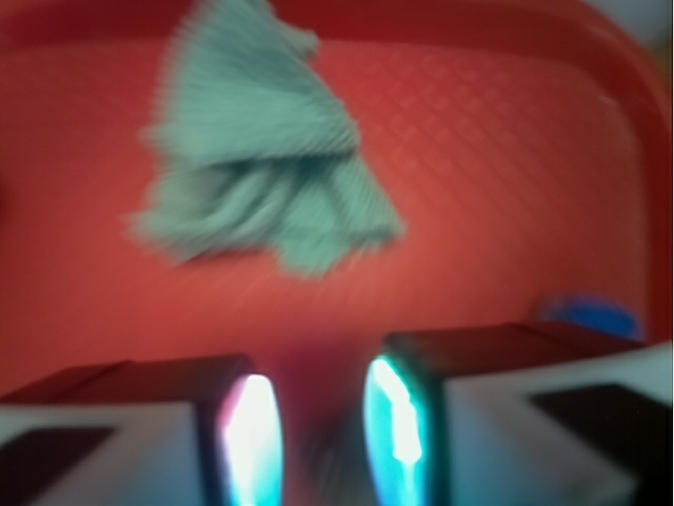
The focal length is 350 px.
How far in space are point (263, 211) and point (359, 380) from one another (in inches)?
2.37

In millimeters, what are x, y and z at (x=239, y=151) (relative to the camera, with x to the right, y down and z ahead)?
(-25, -33, 107)

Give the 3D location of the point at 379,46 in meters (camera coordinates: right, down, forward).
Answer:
(0.020, -0.071, 0.114)

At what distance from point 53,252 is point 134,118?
5.0cm

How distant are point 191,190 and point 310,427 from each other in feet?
0.271

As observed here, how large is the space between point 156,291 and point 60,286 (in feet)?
0.103

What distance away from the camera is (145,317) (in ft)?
0.348

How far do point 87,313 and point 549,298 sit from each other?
0.488 feet

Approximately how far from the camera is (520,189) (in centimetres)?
11.3

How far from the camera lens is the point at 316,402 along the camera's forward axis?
4.20 inches

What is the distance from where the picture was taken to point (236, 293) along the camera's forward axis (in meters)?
0.108

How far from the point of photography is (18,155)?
0.107 meters

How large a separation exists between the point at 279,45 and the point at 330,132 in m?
0.033

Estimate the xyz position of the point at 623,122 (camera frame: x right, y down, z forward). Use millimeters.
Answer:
(112, -50, 117)

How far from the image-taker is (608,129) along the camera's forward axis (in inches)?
4.58

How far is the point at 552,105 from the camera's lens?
4.55 inches

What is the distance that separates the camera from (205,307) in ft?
0.351

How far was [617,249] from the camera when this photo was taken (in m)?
0.114
